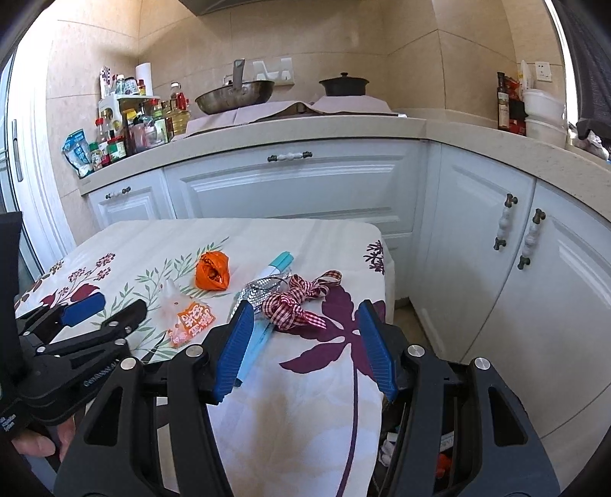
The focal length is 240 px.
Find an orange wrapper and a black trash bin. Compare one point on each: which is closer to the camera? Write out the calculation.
Orange wrapper: at (212, 272), depth ≈ 25.5 cm
Black trash bin: at (389, 424), depth ≈ 29.2 cm
Compare the depths: 25.5 < 29.2
Answer: orange wrapper
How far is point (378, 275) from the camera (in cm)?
26.3
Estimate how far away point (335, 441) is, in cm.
11.3
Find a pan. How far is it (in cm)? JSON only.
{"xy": [235, 98], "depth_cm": 66.3}
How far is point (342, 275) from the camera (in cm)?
26.8
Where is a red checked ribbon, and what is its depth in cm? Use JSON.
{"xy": [294, 302], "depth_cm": 19.4}
